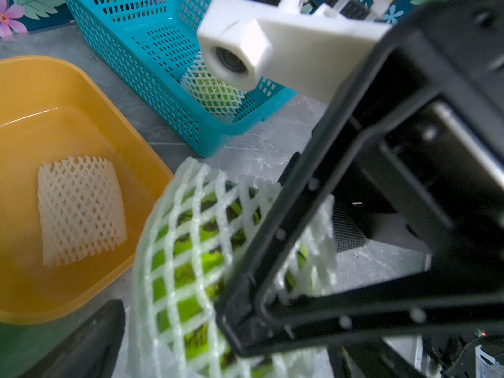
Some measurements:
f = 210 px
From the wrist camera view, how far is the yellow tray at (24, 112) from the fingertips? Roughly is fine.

33 cm.

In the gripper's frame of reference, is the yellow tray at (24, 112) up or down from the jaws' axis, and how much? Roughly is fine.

Up 5 cm.

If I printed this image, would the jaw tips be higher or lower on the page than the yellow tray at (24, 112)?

Lower.

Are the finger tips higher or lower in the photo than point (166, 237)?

Lower.

